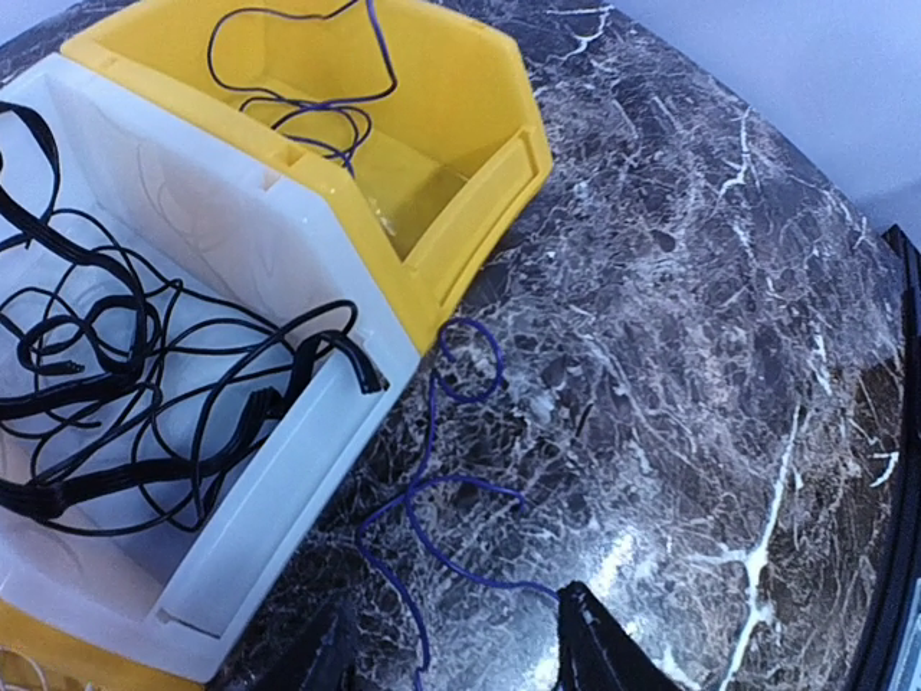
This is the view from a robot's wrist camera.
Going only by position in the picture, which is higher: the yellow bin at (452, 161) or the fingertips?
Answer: The yellow bin at (452, 161).
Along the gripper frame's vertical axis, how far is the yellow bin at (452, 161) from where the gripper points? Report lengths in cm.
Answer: Up by 7.6 centimeters.
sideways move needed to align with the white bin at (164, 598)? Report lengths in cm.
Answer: Left by 7.3 centimeters.
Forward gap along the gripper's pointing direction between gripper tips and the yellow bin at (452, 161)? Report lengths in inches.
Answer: 7.2 inches.
